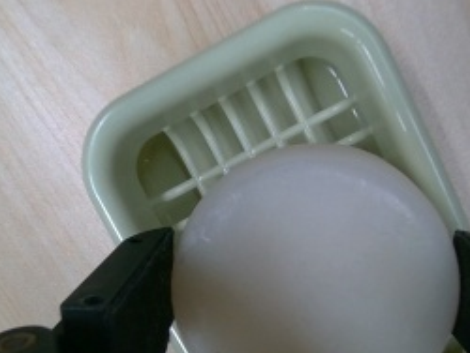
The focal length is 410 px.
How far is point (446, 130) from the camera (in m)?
0.132
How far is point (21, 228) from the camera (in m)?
0.143
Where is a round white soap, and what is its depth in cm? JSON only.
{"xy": [316, 284], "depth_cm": 7.7}
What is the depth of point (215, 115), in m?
0.118
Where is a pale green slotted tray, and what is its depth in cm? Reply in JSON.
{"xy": [296, 83], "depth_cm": 11.9}
